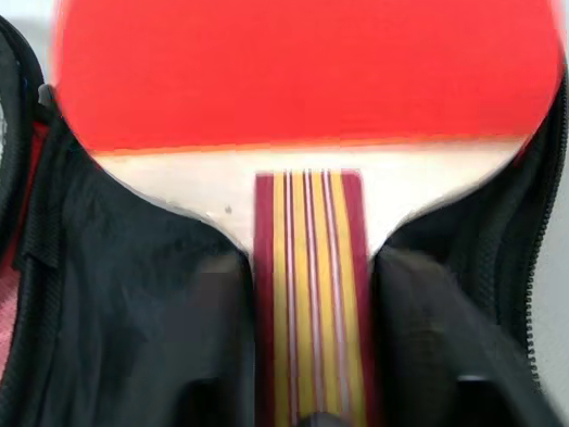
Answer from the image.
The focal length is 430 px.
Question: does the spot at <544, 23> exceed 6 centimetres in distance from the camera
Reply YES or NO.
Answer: YES

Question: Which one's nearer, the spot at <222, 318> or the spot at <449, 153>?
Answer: the spot at <222, 318>

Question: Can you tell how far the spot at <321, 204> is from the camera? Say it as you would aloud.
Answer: nine centimetres

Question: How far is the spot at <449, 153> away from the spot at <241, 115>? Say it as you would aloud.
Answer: five centimetres

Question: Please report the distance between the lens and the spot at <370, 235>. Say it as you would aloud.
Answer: nine centimetres

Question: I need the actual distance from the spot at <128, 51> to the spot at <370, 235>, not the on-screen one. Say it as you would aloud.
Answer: eight centimetres

